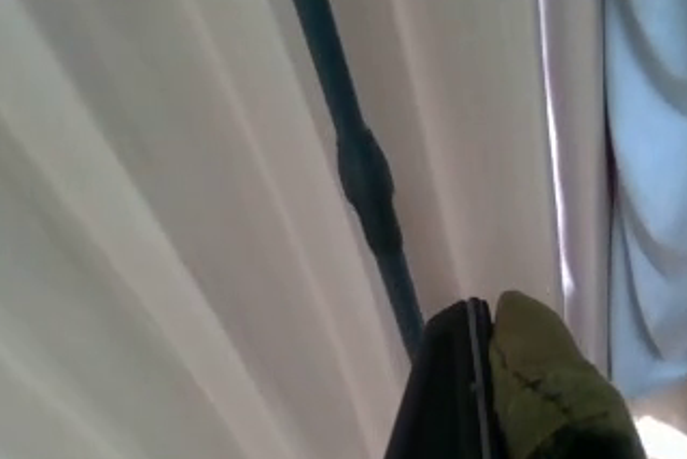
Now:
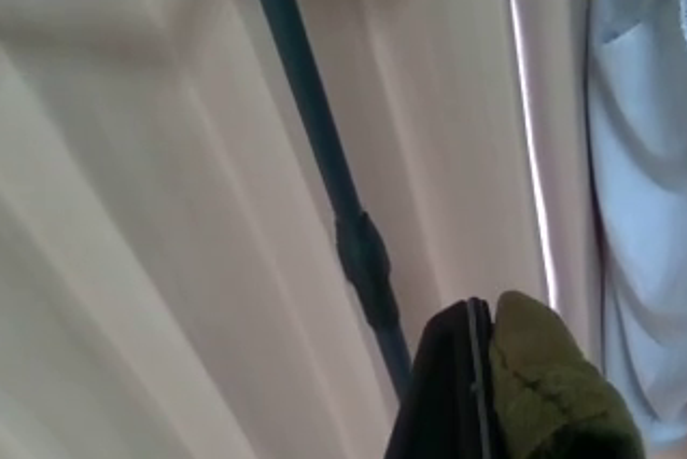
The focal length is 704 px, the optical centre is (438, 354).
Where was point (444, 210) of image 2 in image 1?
[452, 130]
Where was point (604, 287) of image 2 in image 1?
[612, 215]
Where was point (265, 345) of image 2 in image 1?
[263, 271]
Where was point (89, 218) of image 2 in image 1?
[74, 130]
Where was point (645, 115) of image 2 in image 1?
[673, 28]
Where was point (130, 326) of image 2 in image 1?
[121, 248]
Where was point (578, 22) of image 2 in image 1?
out of view
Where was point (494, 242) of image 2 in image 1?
[503, 166]
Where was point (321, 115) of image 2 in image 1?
[324, 15]
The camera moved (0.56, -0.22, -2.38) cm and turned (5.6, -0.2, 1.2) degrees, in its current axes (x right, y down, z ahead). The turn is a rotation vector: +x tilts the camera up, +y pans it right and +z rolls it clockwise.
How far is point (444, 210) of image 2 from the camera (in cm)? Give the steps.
Match in image 1: (452, 130)
Lens distortion: small
With the camera's turn undone = (452, 130) rotated by (-5.6, 0.2, -1.2) degrees = (450, 203)
Shift in y = 203 - 210 = -7 px, too small to triangulate
Estimated depth ~ 72.1 cm
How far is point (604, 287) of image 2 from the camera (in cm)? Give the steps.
Match in image 1: (612, 215)
Lens distortion: small
With the camera's turn undone = (612, 215) rotated by (-5.6, 0.2, -1.2) degrees = (610, 282)
Shift in x = 610 - 604 = 6 px, too small to triangulate
Estimated depth ~ 77.4 cm
